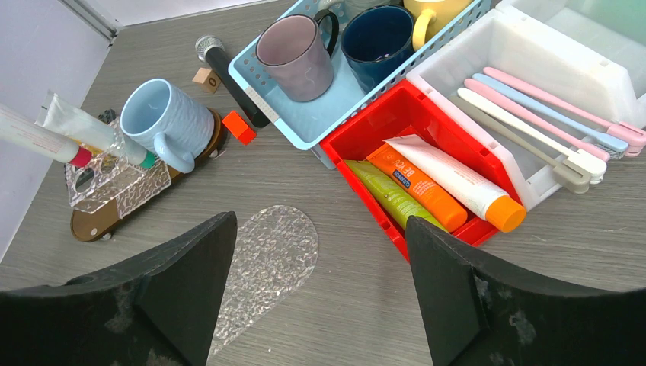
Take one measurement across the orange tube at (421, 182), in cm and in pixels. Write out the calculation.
Real span: about 2.7 cm
Edges: (410, 195), (428, 176)
Span in the image = sqrt((428 - 410)^2 + (195 - 176)^2) = 26 px
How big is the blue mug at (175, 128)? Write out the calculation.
Real span: about 12.8 cm
Edges: (129, 96), (204, 148)
Span in the image = sqrt((204 - 129)^2 + (148 - 96)^2) = 91 px
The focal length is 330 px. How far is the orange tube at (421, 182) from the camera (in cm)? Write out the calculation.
Depth = focal length * real span / span in the image = 330 * 2.7 / 26 = 34.3 cm
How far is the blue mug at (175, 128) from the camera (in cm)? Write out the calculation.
Depth = focal length * real span / span in the image = 330 * 12.8 / 91 = 46.4 cm
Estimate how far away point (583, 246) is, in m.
0.312
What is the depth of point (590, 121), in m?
0.310
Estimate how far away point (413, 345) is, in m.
0.329
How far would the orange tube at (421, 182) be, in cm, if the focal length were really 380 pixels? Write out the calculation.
Depth = focal length * real span / span in the image = 380 * 2.7 / 26 = 39.5 cm
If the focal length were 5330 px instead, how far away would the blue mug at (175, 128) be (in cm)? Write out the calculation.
Depth = focal length * real span / span in the image = 5330 * 12.8 / 91 = 749.7 cm
